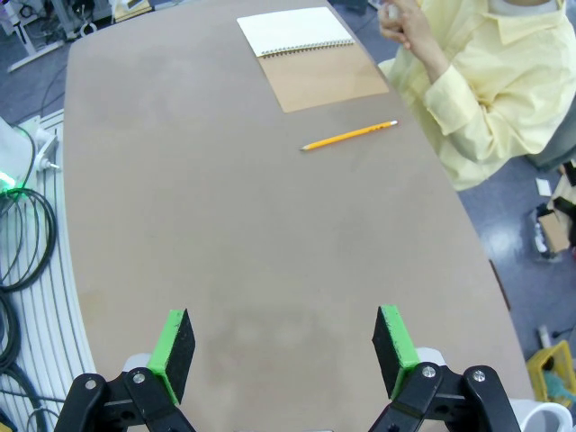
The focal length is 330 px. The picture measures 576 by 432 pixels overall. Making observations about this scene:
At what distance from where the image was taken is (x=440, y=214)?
0.47 meters

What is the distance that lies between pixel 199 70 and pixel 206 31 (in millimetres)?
121

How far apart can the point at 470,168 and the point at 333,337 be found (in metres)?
0.52

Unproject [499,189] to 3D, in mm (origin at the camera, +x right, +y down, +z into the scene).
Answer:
(1227, -204, 1622)

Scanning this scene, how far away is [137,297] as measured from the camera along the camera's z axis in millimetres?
389

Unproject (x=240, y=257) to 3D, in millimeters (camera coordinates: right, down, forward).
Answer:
(-62, 43, 421)

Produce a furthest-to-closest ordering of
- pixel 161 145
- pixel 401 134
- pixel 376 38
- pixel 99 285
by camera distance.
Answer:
pixel 376 38
pixel 401 134
pixel 161 145
pixel 99 285

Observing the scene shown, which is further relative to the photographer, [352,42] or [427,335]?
[352,42]

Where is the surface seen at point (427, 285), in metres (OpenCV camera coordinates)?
(0.199, 0.087, 0.432)

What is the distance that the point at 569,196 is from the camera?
5.450ft

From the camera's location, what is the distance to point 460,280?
0.44 metres

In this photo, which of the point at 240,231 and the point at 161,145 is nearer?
the point at 240,231

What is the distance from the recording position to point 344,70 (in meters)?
0.55

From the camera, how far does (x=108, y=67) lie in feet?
1.70

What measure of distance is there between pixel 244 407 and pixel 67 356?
0.36 m

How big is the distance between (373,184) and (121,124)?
415mm

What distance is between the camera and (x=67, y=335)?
0.48 metres

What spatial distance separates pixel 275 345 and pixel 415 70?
0.61 m

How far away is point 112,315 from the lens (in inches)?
14.85

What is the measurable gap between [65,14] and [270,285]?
2.27 metres

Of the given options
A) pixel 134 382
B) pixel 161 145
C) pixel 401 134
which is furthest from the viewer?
pixel 401 134

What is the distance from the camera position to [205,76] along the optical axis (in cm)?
52.2

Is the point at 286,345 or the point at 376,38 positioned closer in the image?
the point at 286,345
